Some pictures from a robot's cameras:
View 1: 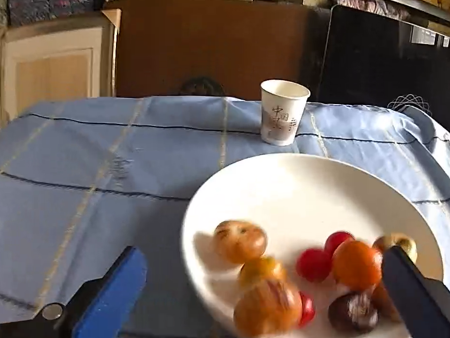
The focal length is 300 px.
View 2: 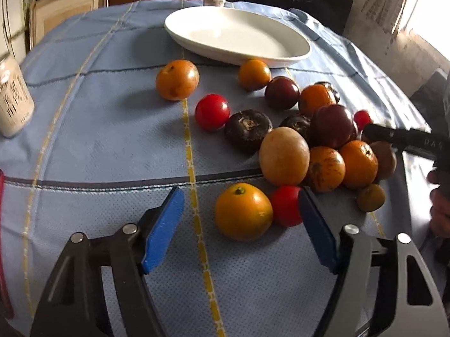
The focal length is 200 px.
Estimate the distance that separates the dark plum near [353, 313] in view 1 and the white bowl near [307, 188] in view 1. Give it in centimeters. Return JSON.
{"estimate_cm": 17.7}
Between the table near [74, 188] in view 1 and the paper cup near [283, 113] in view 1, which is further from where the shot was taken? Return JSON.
{"estimate": "paper cup"}
